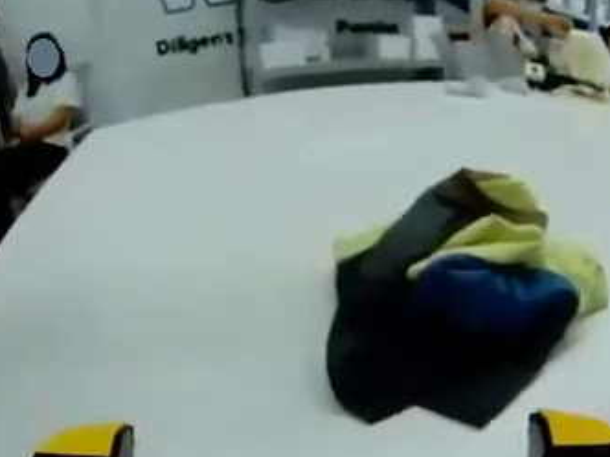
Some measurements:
Between the white table @ [186, 263] and pixel [278, 70], the one more in the foreground is the white table @ [186, 263].
The camera sees pixel [370, 4] at a depth of 2607 mm.
The vector from pixel [370, 4] to pixel [87, 397] has a length of 3071 mm.
From the lens, pixel [436, 399] is about 210 mm away.
The scene depth at pixel [87, 397] is 225 mm.
